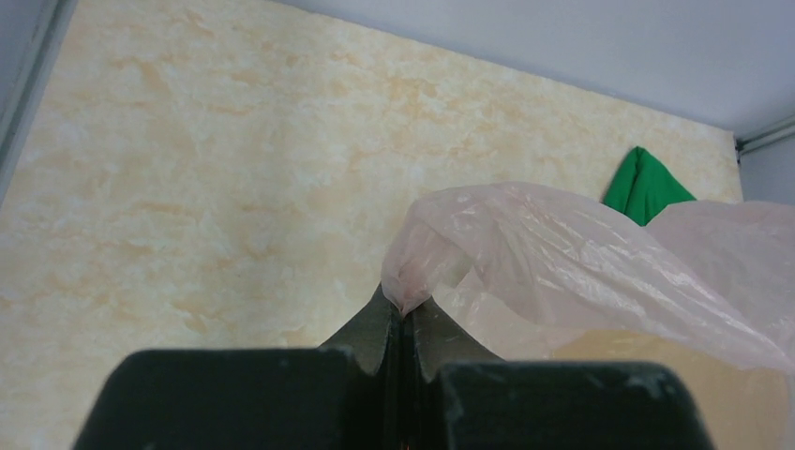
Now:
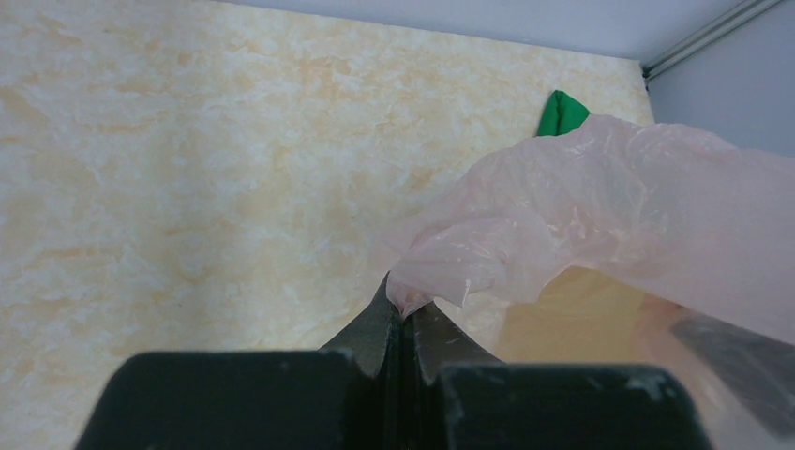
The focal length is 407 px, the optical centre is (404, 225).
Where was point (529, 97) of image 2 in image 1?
[607, 149]
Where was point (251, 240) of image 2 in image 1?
[314, 231]
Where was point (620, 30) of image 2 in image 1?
[716, 97]
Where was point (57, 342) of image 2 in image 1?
[131, 284]
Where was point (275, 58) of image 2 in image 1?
[370, 72]
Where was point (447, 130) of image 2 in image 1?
[519, 165]
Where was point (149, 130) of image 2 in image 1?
[249, 116]
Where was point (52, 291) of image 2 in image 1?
[139, 238]
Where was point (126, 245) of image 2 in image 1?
[206, 211]
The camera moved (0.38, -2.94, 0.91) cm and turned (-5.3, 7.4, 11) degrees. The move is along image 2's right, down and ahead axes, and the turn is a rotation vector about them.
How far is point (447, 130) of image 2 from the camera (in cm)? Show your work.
Same point in image 1: (519, 165)
Lens distortion: small
Without the rotation = (519, 165) rotated by (5.3, -7.4, -11) degrees = (449, 112)
Parallax in y = 112 - 130 = -18 px
Pixels from centre = 112 - 225 = -113 px
Depth = (focal length * move down - pixels from centre * move ahead) / parallax = (407 * (-2.94) - (-113) * 0.91) / (-18) = (-1196.58 - (-102.83)) / (-18) = -1093.75 / (-18) = 60.8 cm
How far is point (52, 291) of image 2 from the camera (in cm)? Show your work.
Same point in image 1: (139, 238)
Lens distortion: small
Without the rotation = (139, 238) rotated by (5.3, -7.4, -11) degrees = (63, 260)
Parallax in y = 260 - 291 = -31 px
Pixels from centre = 260 - 225 = 35 px
Depth = (focal length * move down - pixels from centre * move ahead) / parallax = (407 * (-2.94) - 35 * 0.91) / (-31) = (-1196.58 - 31.85) / (-31) = -1228.43 / (-31) = 39.6 cm
